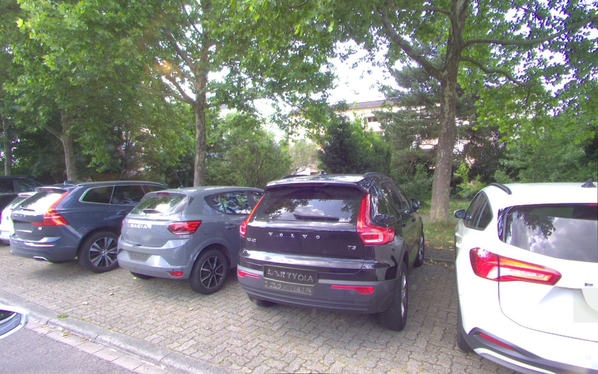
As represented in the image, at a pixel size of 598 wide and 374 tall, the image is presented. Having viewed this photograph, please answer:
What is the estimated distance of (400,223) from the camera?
328cm

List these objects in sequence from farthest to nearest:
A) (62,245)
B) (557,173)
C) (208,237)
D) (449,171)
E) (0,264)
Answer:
(557,173) > (449,171) > (0,264) > (62,245) > (208,237)

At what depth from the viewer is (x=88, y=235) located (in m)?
5.77

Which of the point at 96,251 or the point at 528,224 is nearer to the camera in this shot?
the point at 528,224

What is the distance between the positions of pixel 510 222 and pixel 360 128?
49.3 feet

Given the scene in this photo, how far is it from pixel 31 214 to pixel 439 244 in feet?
25.9

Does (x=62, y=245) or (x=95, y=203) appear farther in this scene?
(x=95, y=203)

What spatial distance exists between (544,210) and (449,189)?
6920mm

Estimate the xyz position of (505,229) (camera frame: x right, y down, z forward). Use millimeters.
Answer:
(1472, 255, 2188)

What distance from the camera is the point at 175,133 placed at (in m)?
23.3

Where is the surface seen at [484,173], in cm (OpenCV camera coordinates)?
(1544, -151, 2544)

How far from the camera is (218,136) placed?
35895mm

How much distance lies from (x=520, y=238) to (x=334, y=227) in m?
1.35

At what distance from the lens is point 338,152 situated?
48.7 ft

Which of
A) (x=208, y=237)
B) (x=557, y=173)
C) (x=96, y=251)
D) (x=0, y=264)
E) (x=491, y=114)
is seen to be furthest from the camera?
(x=557, y=173)

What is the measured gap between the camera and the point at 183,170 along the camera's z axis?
106 ft

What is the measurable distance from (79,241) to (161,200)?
5.51 feet

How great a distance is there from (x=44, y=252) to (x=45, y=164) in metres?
23.3

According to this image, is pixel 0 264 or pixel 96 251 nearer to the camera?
pixel 96 251

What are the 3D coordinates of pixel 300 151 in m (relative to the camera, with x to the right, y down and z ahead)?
(0.15, -4.08, 31.50)

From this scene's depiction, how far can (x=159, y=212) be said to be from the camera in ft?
14.2

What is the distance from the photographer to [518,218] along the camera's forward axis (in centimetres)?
216

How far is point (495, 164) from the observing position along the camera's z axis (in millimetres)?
22760
